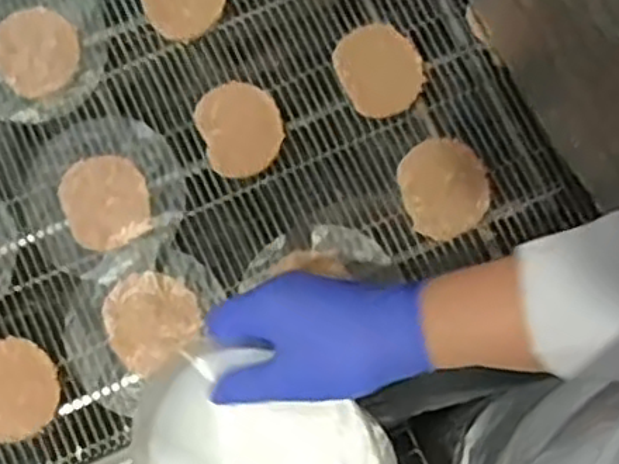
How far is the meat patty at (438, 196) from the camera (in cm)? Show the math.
Endpoints: (443, 137), (443, 242)
Actual size: about 7.7 cm
Size in the image = 242 - 137 = 105 px
Focal length: about 830 px
Distance = focal length * actual size / size in the image = 830 * 7.7 / 105 = 60.9 cm
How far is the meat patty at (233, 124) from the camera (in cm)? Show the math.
Endpoints: (239, 81), (239, 180)
Actual size: about 7.4 cm
Size in the image = 180 - 81 = 99 px
Distance = focal length * actual size / size in the image = 830 * 7.4 / 99 = 62.0 cm
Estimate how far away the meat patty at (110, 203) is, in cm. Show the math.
Endpoints: (104, 155), (104, 252)
Actual size: about 7.2 cm
Size in the image = 252 - 155 = 97 px
Distance = focal length * actual size / size in the image = 830 * 7.2 / 97 = 61.6 cm
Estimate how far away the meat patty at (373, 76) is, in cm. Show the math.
Endpoints: (359, 27), (402, 113)
Actual size: about 7.2 cm
Size in the image = sqrt((402 - 359)^2 + (113 - 27)^2) = 96 px
Distance = focal length * actual size / size in the image = 830 * 7.2 / 96 = 62.2 cm
